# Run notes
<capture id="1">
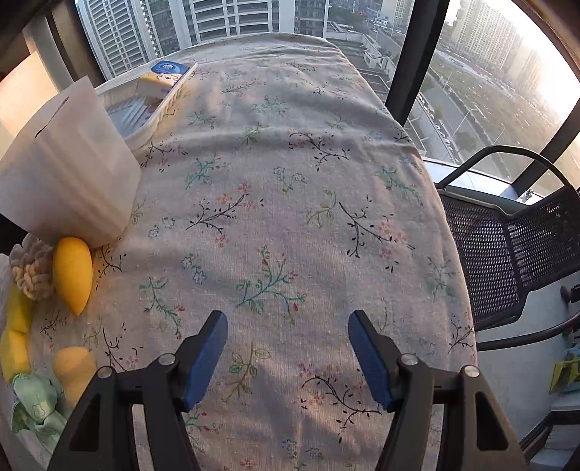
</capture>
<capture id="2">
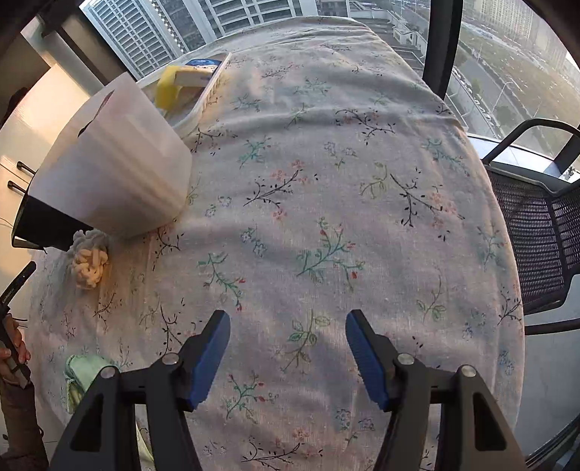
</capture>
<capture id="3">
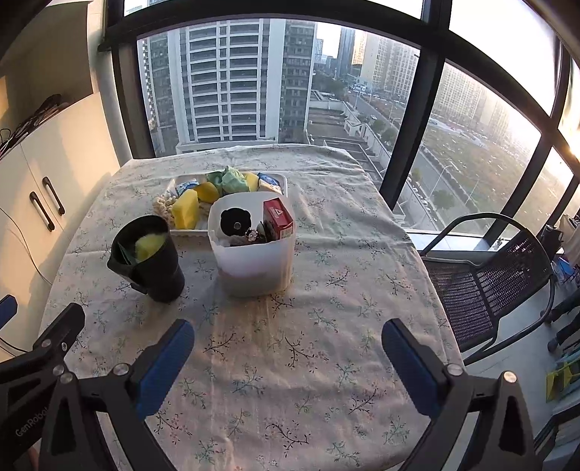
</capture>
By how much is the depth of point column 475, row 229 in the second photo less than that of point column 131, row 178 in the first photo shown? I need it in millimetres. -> 32 millimetres
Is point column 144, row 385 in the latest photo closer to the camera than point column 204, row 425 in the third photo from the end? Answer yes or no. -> yes
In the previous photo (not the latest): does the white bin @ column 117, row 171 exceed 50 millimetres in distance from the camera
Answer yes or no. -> yes
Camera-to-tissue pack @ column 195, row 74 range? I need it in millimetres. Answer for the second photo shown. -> 229 millimetres
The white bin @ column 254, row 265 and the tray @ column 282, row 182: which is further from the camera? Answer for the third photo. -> the tray
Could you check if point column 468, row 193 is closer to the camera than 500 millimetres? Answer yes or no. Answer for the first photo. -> no
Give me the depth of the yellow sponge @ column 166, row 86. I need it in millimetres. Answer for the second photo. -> 231 millimetres
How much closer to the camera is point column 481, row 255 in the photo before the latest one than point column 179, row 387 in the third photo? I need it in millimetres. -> 103 millimetres
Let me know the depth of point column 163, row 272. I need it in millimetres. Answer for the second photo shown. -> 172 millimetres
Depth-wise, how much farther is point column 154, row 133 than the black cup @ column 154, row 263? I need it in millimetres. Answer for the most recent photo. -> 550 millimetres
